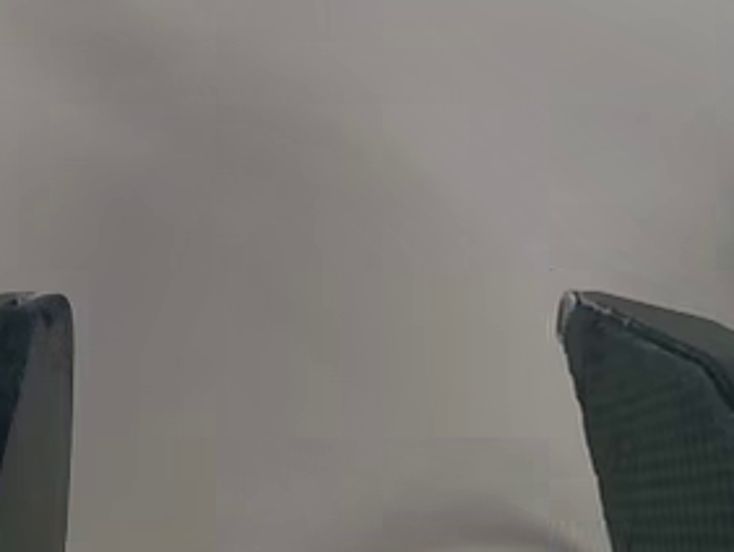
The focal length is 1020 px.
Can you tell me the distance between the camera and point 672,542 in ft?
0.275

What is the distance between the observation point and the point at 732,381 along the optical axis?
78 mm

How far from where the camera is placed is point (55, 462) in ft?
0.289

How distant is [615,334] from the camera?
96 millimetres

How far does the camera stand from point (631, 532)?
92 millimetres
